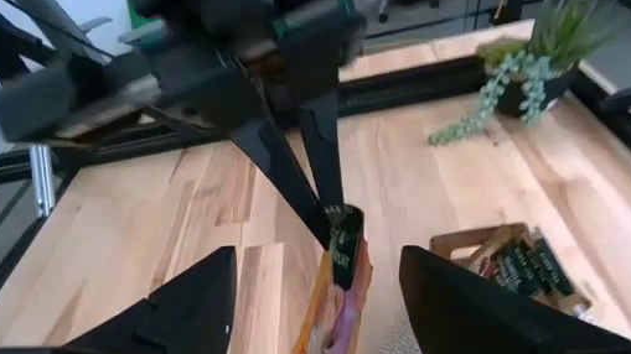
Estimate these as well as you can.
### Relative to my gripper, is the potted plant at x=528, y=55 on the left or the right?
right

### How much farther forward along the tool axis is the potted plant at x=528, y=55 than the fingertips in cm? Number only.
36.0

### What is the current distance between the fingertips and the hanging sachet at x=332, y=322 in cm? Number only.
2.5

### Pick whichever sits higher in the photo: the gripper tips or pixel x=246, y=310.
the gripper tips

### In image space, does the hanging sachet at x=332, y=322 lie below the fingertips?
yes

